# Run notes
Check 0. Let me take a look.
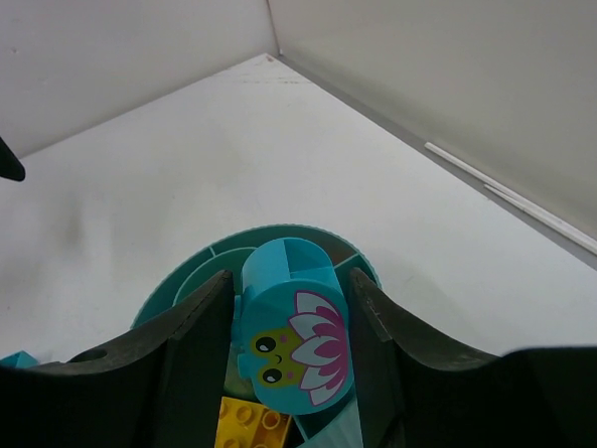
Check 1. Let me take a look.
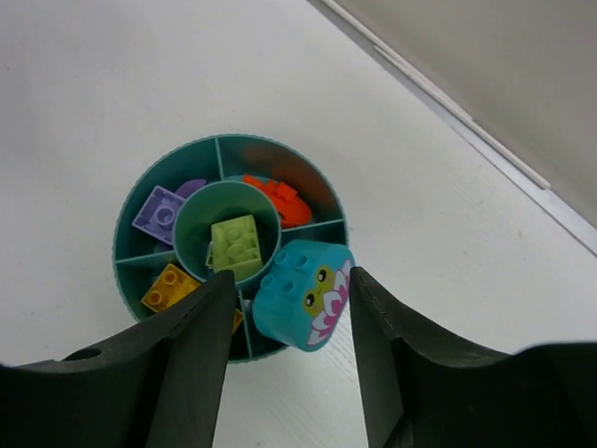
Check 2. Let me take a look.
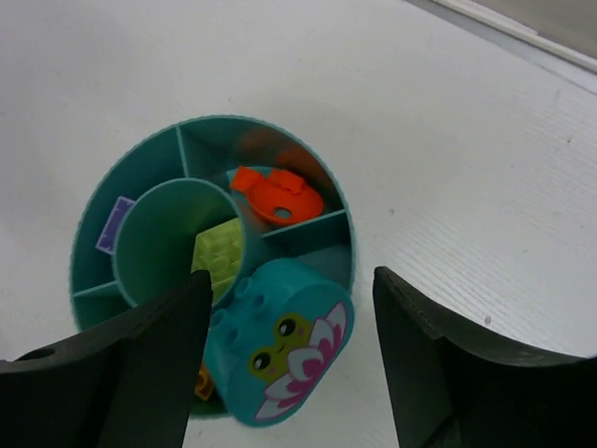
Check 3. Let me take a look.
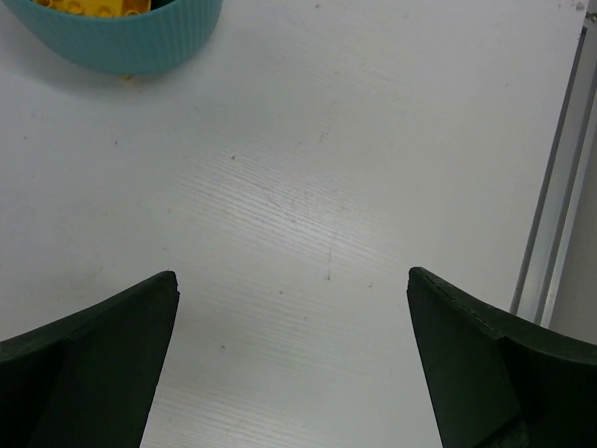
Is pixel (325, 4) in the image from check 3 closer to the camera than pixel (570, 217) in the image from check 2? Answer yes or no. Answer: no
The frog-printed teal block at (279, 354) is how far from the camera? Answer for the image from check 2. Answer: 14.7 cm
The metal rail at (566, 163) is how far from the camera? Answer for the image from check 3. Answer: 40.9 cm
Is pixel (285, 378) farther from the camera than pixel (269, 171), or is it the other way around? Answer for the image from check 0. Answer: pixel (269, 171)
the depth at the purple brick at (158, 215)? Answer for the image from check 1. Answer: 27.1 cm
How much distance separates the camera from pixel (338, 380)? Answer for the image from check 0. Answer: 14.7 cm
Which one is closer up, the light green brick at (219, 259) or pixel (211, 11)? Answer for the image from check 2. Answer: the light green brick at (219, 259)
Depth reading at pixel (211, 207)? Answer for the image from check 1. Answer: 27.2 cm
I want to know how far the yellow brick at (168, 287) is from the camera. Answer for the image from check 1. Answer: 26.6 cm
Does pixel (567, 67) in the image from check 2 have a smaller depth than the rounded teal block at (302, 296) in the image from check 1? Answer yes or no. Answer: no
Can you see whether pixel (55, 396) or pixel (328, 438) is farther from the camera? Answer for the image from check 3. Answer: pixel (328, 438)
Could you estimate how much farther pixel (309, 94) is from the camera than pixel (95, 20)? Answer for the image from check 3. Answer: 12.5 cm
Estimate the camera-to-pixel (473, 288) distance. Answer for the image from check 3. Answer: 36.0 cm
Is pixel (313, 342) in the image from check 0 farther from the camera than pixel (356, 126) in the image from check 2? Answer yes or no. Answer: no
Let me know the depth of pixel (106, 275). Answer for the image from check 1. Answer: 33.9 cm
